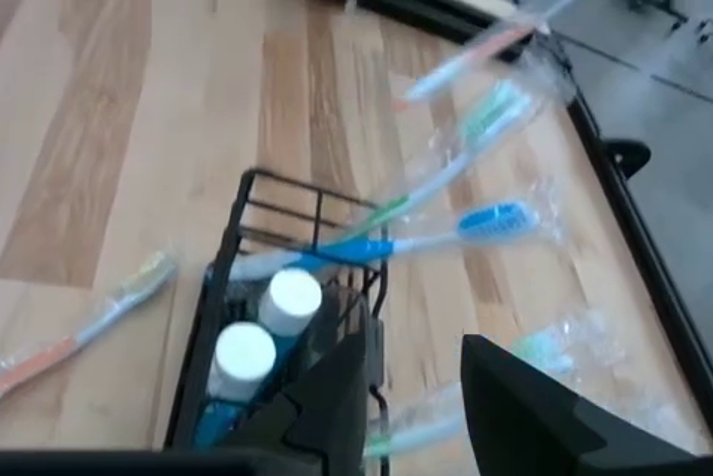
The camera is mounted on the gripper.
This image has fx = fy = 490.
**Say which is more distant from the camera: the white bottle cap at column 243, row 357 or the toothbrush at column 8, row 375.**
The toothbrush.

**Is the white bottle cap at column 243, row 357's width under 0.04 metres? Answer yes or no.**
Yes.

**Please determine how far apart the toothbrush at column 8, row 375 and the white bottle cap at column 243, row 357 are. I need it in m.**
0.137 metres.

